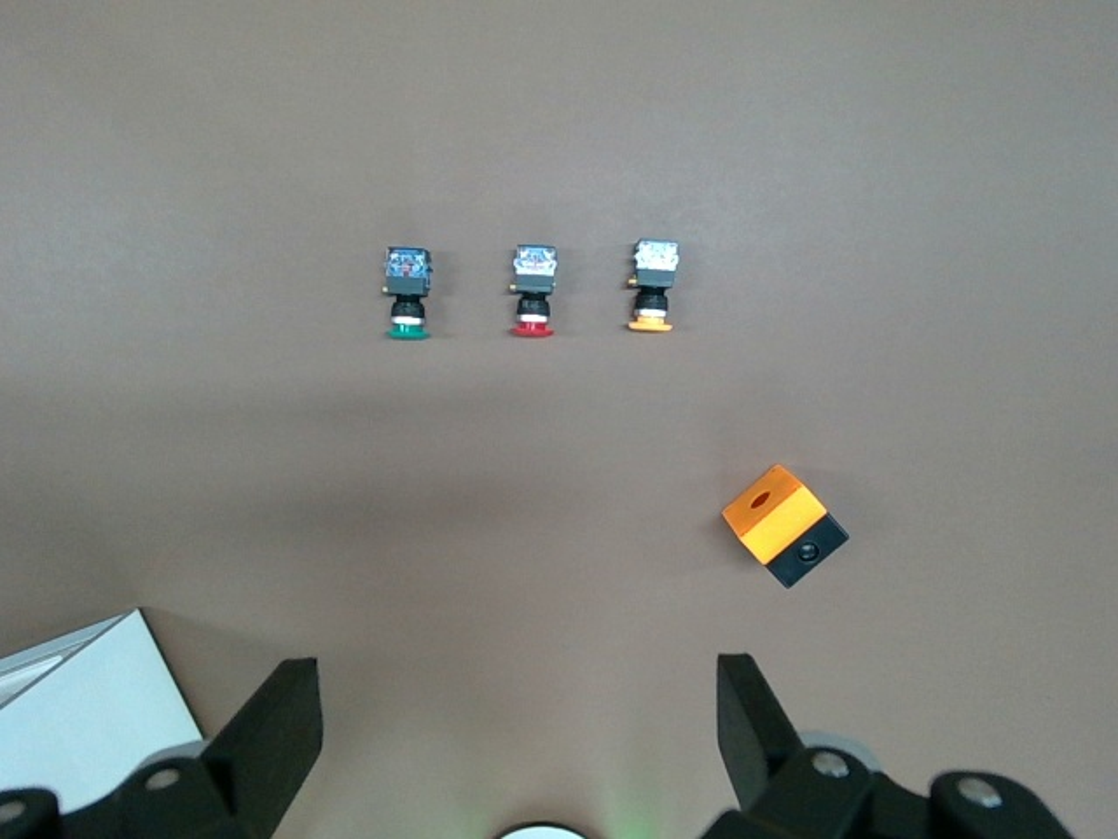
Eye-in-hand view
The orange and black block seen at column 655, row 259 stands 0.029 m high.
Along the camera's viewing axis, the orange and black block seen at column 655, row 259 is 0.580 m out.
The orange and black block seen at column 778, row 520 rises 0.075 m from the table.
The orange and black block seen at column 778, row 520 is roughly 0.090 m across.
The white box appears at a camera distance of 0.565 m.
